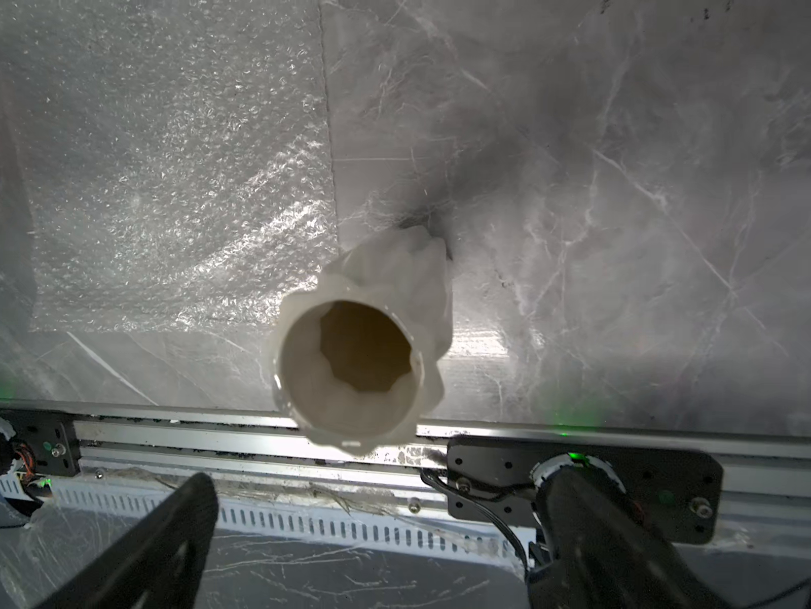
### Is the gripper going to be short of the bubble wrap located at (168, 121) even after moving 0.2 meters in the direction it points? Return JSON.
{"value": true}

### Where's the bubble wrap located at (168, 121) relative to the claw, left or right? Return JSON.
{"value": "left"}

